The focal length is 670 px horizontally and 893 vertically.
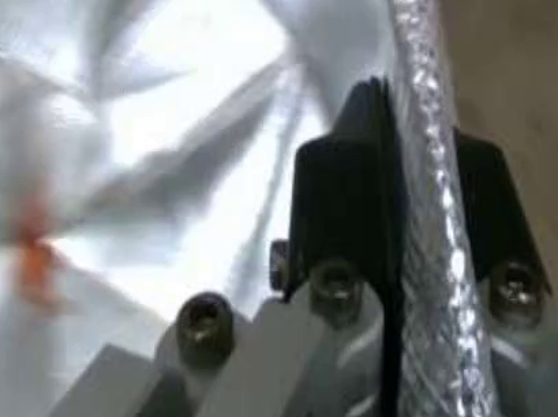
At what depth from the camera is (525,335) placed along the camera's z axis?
9.1 cm

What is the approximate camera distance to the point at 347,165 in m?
0.112

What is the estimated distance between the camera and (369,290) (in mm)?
98

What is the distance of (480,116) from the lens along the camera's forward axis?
0.682 meters
